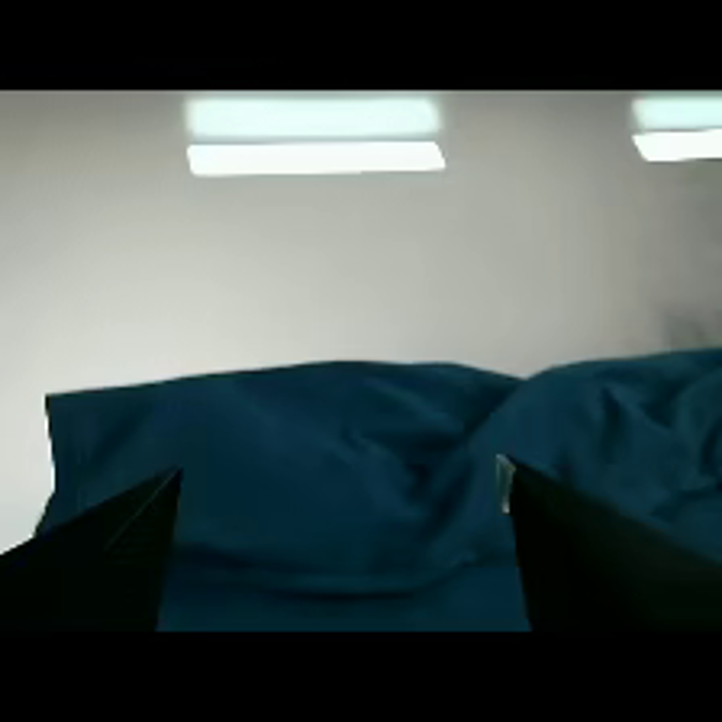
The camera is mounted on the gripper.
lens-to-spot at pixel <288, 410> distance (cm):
43
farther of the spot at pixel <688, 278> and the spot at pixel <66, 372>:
spot at pixel <688, 278>
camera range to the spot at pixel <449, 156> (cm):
60
